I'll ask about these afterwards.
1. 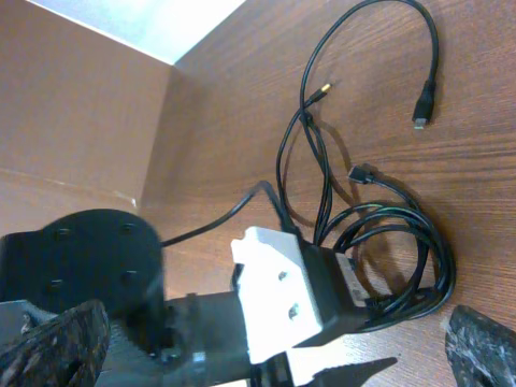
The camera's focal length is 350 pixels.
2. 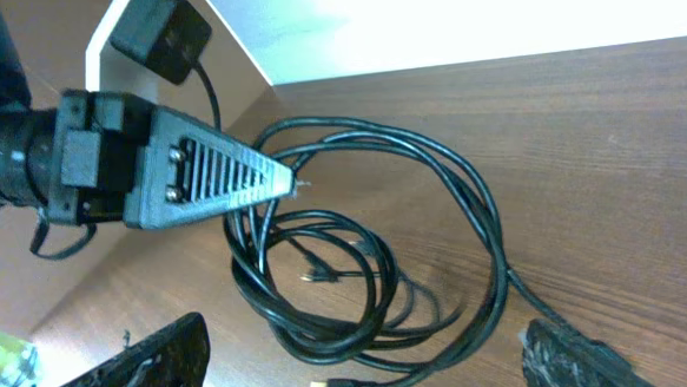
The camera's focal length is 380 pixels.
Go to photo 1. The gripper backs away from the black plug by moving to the left.
